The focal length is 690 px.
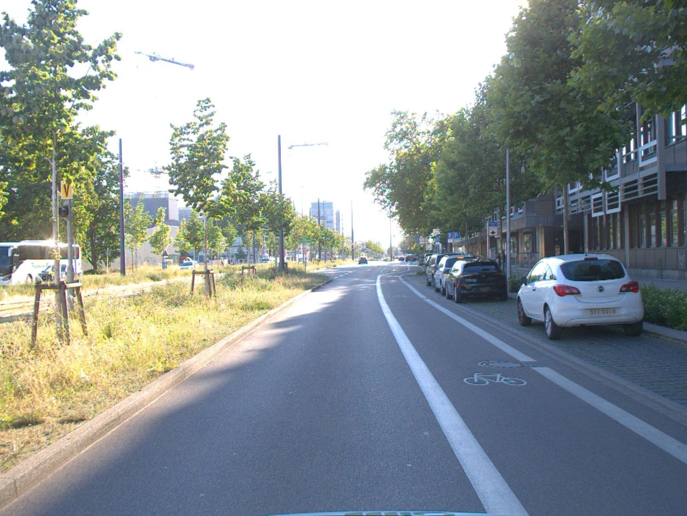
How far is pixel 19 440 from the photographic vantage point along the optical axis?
544 cm

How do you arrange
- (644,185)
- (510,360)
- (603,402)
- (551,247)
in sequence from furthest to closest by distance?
(551,247) > (644,185) > (510,360) > (603,402)

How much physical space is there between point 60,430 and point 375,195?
74.0 metres

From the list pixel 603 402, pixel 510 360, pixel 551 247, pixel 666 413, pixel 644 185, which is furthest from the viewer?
pixel 551 247

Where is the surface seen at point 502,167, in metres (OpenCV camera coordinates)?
(6.74, -3.64, 29.21)

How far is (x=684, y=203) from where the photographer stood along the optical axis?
28.2m

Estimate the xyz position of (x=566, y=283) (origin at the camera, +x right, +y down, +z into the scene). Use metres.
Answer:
(4.05, 0.43, 12.45)

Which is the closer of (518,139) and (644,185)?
(518,139)

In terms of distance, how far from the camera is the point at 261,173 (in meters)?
32.4

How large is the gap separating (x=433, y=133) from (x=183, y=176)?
56.1 m

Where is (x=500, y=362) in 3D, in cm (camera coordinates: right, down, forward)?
(239, 151, 1049)

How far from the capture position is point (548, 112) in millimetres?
21705

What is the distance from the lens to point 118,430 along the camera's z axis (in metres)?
6.32

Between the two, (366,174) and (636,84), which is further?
(366,174)

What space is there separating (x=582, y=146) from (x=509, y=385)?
1330cm

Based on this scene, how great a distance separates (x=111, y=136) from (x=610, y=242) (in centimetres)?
3227

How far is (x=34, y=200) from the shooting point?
64.3 meters

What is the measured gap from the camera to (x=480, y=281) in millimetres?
23196

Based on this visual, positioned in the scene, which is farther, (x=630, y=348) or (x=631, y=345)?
(x=631, y=345)

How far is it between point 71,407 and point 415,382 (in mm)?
4055

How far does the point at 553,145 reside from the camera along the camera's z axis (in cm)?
2092

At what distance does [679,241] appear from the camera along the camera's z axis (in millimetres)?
28352

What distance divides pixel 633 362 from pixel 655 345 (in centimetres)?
207
